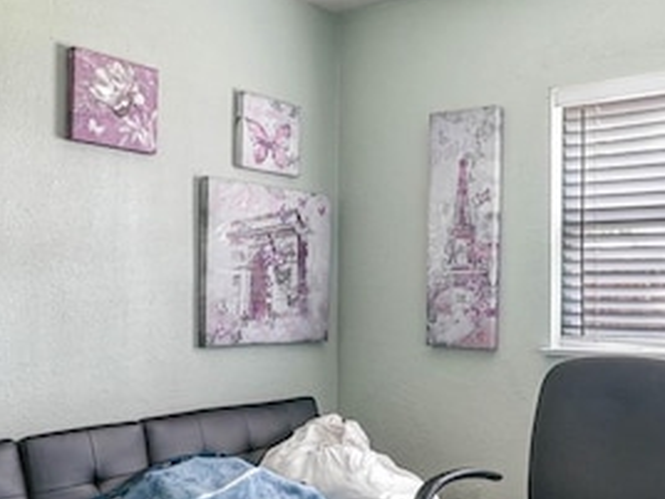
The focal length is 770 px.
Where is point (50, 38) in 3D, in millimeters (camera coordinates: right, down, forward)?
(-899, -693, 2829)

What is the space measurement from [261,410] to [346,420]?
14.3 inches

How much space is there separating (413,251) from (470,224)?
336mm

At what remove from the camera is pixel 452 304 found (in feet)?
10.5

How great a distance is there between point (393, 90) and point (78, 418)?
183 centimetres

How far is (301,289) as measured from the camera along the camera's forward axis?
11.3 feet

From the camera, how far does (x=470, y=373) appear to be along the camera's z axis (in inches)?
124

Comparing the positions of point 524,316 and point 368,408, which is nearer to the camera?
point 524,316

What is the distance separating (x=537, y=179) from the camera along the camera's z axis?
117 inches

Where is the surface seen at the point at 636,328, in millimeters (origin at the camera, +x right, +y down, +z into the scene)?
(1140, 299, 2742)

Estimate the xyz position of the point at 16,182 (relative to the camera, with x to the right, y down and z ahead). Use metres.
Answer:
(-0.98, -0.21, 2.75)

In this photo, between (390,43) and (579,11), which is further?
(390,43)

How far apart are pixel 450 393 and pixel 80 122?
5.61 feet

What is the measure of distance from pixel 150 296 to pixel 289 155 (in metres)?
0.87

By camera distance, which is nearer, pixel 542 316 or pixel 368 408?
pixel 542 316

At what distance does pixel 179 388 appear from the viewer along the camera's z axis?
313cm

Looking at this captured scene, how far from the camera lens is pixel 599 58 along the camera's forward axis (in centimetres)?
281

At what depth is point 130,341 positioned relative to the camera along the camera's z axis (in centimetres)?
300

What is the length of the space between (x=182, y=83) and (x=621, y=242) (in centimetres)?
179

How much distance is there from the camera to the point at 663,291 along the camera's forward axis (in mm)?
2685

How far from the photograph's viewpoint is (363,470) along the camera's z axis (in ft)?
8.84
